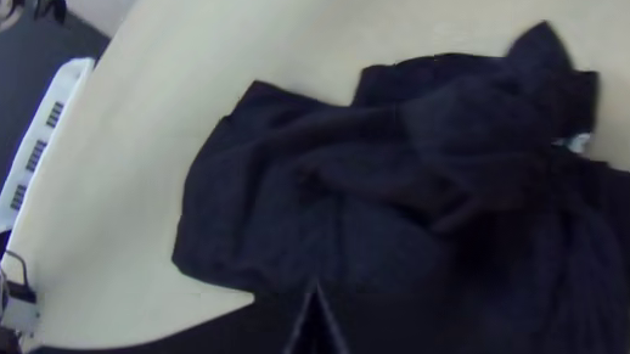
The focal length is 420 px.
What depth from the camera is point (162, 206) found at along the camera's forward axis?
41.9cm

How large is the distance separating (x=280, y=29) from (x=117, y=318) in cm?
35.6

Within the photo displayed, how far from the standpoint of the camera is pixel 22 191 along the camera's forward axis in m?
1.027

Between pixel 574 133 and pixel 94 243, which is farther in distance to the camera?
pixel 94 243

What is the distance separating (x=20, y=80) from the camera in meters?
1.313

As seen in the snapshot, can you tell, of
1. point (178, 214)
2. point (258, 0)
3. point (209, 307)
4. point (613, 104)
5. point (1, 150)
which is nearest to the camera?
point (613, 104)

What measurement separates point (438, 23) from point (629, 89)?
158 mm

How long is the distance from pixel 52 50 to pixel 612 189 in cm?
181.3

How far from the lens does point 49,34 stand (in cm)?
138.1

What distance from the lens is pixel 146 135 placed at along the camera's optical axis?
19.79 inches

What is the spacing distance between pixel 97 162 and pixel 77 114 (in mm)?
240

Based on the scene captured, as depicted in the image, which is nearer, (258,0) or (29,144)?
(258,0)

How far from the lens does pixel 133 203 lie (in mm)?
459

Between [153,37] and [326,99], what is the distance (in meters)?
0.441

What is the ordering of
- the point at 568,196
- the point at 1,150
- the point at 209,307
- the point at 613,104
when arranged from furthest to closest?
the point at 1,150 > the point at 209,307 > the point at 613,104 > the point at 568,196

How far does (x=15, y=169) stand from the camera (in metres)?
1.009

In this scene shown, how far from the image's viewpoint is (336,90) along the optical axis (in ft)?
1.114

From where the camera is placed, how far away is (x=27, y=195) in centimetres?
76.9

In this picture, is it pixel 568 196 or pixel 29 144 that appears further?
pixel 29 144

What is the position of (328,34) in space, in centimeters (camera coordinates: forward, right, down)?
(37.4, 1.3, -13.3)

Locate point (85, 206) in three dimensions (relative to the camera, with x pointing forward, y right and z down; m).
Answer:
(0.541, -0.333, 0.041)

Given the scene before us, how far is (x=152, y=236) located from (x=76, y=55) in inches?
58.54

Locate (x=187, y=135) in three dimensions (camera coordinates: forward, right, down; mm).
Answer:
(442, -139, -45)
